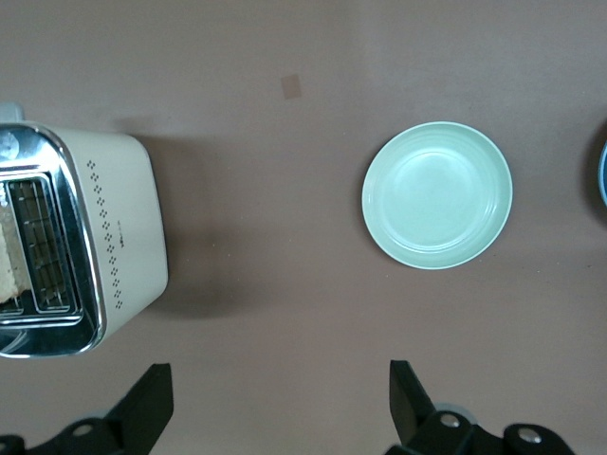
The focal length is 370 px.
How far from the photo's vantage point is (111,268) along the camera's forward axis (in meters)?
0.41

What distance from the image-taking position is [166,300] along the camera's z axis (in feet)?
1.88

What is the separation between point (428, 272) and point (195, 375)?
40.2 cm

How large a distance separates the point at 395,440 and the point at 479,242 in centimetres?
35.1

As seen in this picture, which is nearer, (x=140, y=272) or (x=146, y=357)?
(x=140, y=272)

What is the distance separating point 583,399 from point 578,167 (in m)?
0.36

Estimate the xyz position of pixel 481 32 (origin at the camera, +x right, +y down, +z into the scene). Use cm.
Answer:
(22.6, -25.7, 47.1)

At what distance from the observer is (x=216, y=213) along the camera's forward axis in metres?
0.54

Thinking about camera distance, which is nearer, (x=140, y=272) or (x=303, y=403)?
(x=140, y=272)

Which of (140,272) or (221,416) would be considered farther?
(221,416)

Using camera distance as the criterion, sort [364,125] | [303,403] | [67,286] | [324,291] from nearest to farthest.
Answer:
[67,286] → [364,125] → [324,291] → [303,403]

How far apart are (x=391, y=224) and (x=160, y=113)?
361mm

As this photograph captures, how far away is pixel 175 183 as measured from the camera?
53.5 cm

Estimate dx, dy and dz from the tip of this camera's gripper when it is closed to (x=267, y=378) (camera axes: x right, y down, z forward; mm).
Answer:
(-52, 174, 424)

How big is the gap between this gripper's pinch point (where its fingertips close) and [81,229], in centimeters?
30.5

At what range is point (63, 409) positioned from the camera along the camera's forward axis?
625 mm

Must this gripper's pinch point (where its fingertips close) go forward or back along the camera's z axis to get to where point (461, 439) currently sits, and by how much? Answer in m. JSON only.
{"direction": "back", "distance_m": 0.068}

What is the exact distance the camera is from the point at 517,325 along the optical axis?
0.54 meters

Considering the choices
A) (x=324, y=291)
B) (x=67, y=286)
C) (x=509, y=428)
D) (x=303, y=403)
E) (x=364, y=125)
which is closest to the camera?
(x=509, y=428)

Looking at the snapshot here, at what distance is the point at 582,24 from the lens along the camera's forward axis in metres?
0.46

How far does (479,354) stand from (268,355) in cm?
32.4

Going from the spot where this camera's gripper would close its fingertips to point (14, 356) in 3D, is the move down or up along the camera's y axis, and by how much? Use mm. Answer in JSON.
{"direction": "down", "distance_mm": 77}

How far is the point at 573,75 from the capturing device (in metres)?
0.47

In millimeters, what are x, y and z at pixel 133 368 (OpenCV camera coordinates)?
(-285, 225, 600)

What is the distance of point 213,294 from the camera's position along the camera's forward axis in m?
0.56

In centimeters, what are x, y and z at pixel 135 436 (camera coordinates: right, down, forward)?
(-5.5, 6.6, 11.8)

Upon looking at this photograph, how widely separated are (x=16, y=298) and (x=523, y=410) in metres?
0.70
